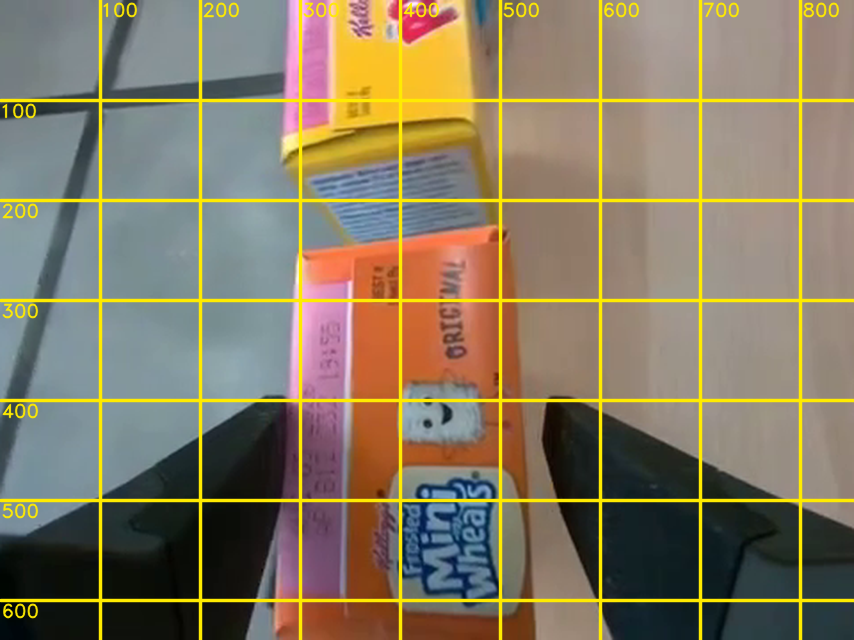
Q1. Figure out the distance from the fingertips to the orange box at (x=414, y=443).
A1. 0.020 m

